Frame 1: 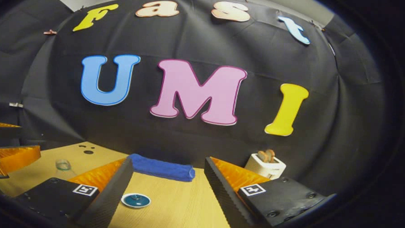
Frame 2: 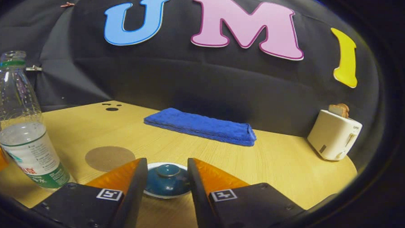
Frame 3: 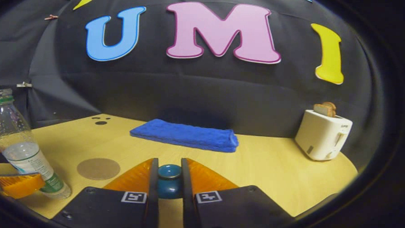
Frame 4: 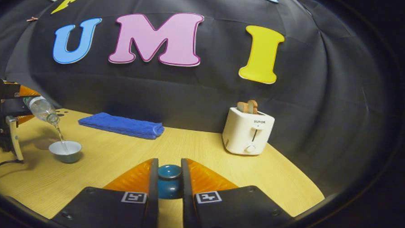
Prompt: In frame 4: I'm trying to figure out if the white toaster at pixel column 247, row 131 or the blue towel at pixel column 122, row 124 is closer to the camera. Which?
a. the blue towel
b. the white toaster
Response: b.

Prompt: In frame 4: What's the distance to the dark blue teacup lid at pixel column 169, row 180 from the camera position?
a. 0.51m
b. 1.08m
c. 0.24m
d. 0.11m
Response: d.

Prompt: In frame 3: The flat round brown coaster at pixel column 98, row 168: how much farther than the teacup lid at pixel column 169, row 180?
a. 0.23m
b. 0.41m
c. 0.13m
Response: c.

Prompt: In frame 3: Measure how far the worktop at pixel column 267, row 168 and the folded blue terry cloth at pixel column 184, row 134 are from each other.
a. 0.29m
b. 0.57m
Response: a.

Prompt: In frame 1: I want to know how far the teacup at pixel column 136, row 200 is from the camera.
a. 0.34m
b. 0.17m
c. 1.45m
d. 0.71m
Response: a.

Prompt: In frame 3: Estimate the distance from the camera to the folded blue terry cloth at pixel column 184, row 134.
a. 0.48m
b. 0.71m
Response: a.

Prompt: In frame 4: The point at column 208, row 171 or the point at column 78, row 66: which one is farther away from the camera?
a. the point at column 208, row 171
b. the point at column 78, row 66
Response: b.

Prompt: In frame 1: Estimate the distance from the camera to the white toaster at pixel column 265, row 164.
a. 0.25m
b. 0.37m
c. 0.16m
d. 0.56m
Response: d.

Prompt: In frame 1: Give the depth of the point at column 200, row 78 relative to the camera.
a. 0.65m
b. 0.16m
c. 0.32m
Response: a.

